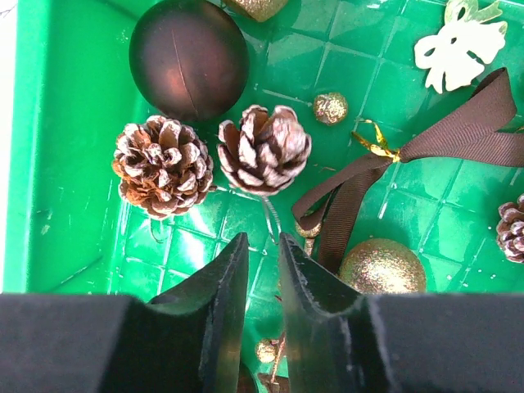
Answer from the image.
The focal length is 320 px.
With y growing downward, would a filter keeping objects whose y is greater than the y of the frosted pine cone keep the brown ball at column 188, row 58? Answer in JSON.
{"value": "no"}
Of the two ends of the x-interval covering the gold glitter ball at column 382, row 266 and the frosted pine cone, which, right or left, is set by the frosted pine cone? Answer in JSON.
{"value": "left"}
If a gripper meant to grasp the rightmost of the frosted pine cone or the gold glitter ball at column 382, row 266 in the image slipped onto the other one, which did it end up grasping? Answer in JSON.
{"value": "the frosted pine cone"}
